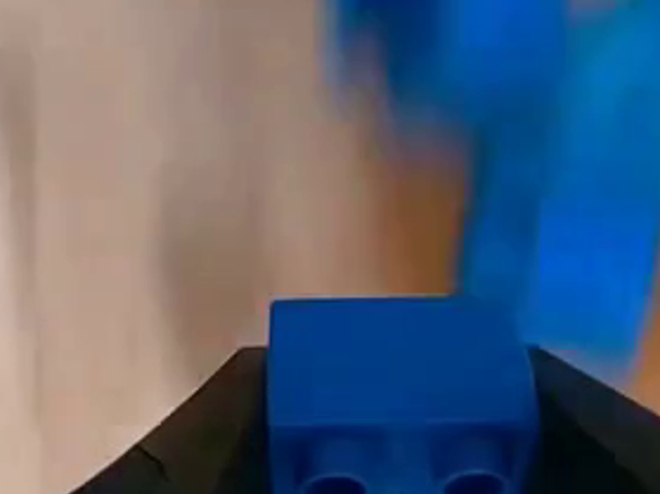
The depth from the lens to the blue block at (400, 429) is 8.3 cm.
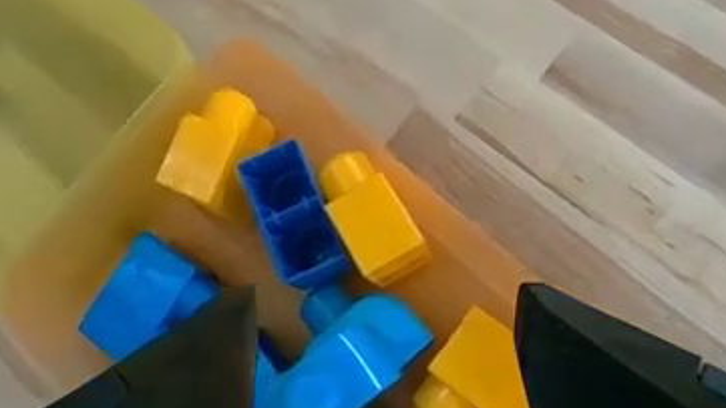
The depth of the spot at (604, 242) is 34.3 cm.
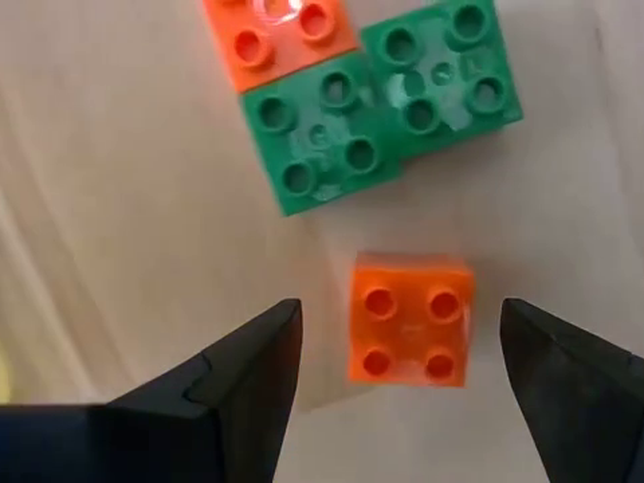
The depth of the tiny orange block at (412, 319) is 11.0 cm.
